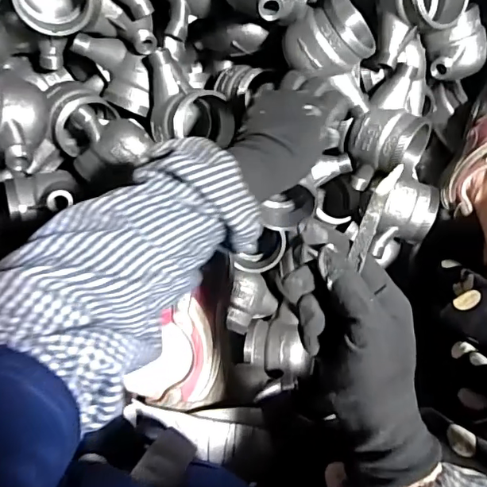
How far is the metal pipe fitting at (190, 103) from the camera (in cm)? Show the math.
Edge pixels: (161, 47), (161, 142)
Actual span ≈ 11.2 cm
Apparent span = 142 - 47 = 95 px
Focal length ≈ 500 px
Distance = focal length · actual span / apparent span = 500 · 11.2 / 95 = 58.9 cm
